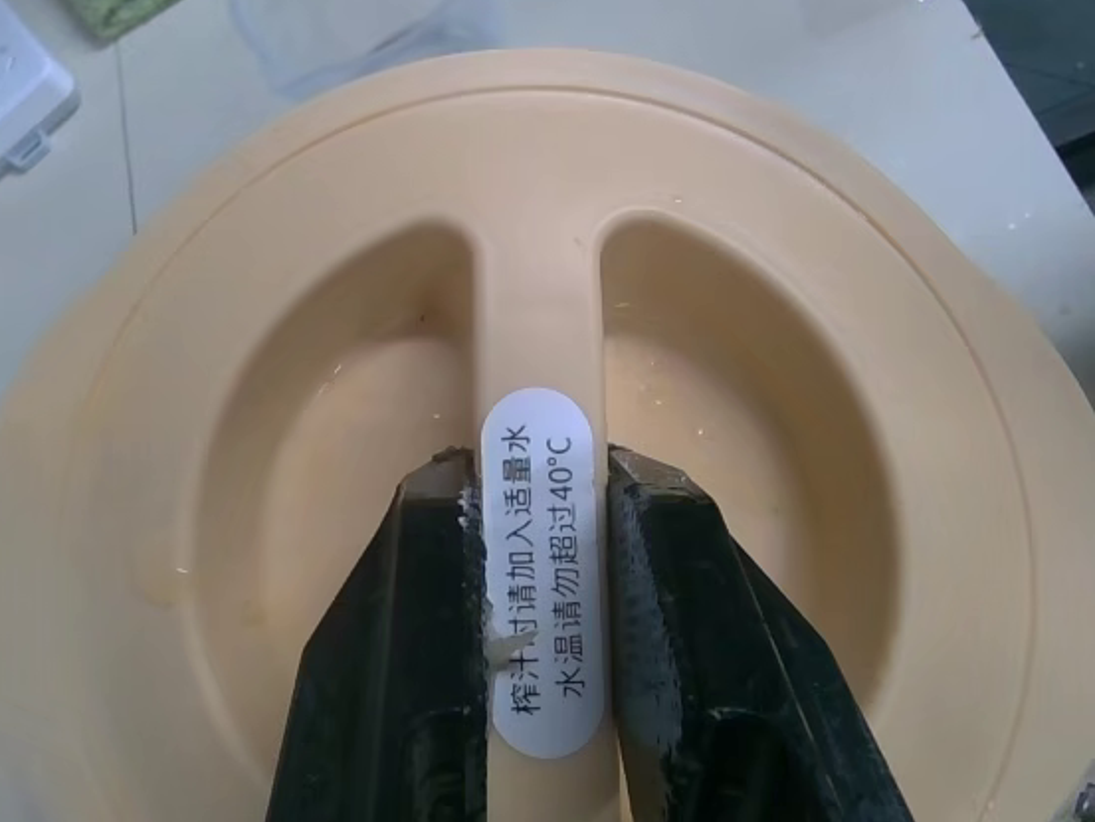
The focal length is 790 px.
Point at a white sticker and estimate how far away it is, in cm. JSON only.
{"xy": [537, 438], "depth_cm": 9.2}
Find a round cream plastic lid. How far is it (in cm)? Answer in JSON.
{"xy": [616, 232], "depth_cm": 10.7}
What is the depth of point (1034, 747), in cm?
9.0
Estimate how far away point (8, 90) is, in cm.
39.3
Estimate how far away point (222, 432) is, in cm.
10.4
